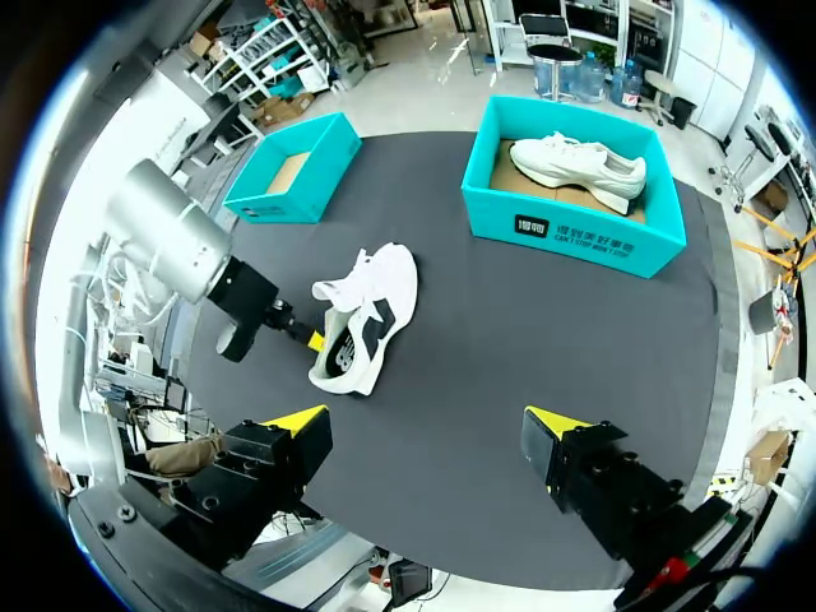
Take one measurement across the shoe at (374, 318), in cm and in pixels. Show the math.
Real size ≈ 15.0 cm
Edges: (325, 317), (409, 320)
Size in the image = sqrt((409 - 325)^2 + (320 - 317)^2) = 84 px
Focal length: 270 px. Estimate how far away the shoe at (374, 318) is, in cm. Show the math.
Depth = focal length * real size / size in the image = 270 * 15.0 / 84 = 48.2 cm
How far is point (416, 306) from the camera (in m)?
0.49
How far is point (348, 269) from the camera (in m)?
0.56
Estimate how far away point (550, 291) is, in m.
0.43
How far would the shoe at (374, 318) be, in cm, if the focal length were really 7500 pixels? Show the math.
Depth = focal length * real size / size in the image = 7500 * 15.0 / 84 = 1339.3 cm
